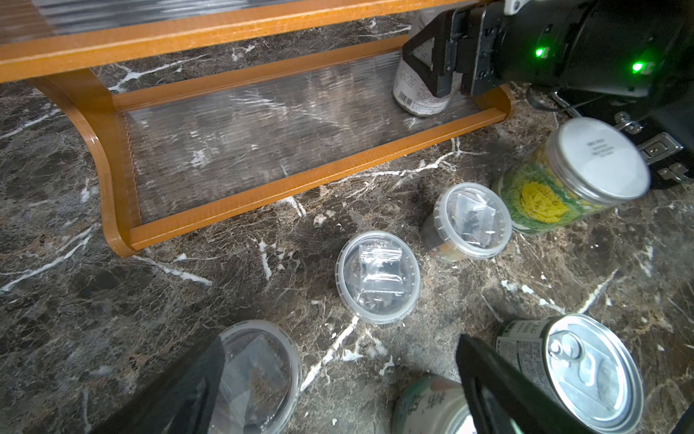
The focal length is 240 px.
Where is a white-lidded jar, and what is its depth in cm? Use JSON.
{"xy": [466, 229], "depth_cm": 22.5}
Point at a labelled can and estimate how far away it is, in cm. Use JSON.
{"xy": [565, 351], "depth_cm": 19.1}
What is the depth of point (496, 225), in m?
0.23
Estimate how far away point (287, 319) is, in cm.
23.5
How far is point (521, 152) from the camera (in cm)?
34.8
